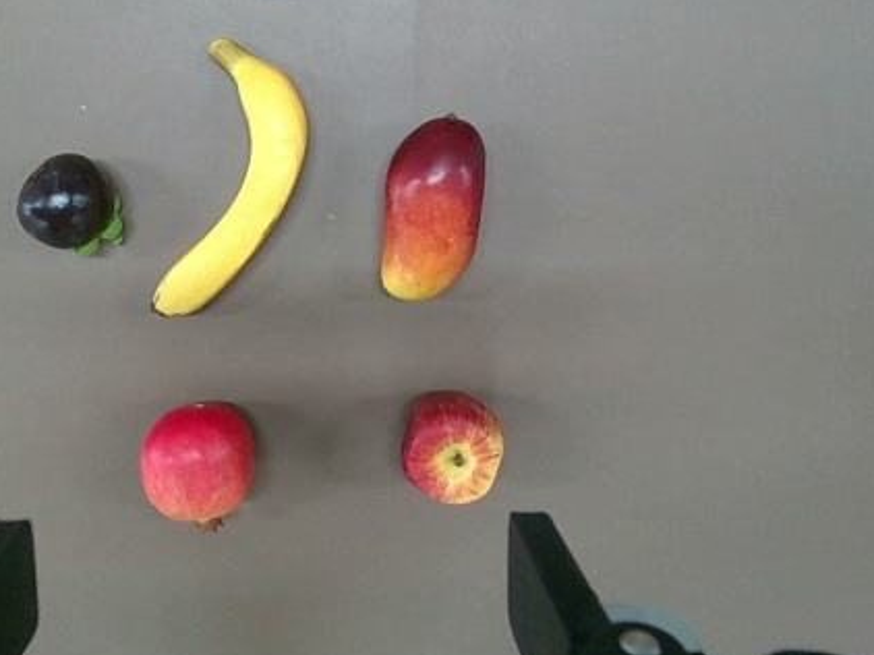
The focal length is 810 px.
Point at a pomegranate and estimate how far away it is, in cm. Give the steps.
Location: (199, 450)
Opposite edges: (197, 403), (197, 525)
Size in the image = 525 - 403 = 122 px
Physical size ≈ 8.0 cm
Distance from the camera = focal length · physical size / size in the image = 810 · 8.0 / 122 = 53.1 cm
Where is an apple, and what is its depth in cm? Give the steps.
Location: (452, 450)
Opposite edges: (452, 390), (452, 502)
Size in the image = 502 - 390 = 112 px
Physical size ≈ 7.4 cm
Distance from the camera = focal length · physical size / size in the image = 810 · 7.4 / 112 = 53.5 cm
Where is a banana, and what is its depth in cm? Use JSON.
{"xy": [272, 106], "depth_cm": 51.5}
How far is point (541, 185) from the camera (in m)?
0.547
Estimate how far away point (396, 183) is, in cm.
50.8
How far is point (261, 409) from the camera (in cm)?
57.8
